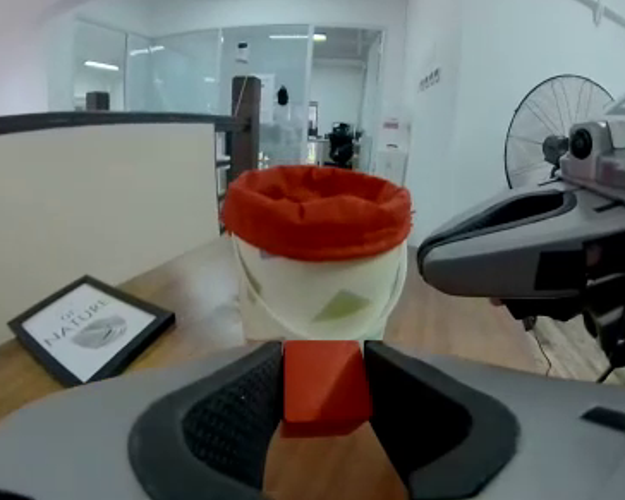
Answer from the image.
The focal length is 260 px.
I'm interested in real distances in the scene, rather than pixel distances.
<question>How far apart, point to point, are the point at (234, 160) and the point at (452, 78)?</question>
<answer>Approx. 1.39 m.</answer>
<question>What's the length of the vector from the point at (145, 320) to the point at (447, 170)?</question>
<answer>Approx. 1.55 m.</answer>
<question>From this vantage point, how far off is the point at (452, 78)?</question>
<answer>Approx. 1.22 m.</answer>
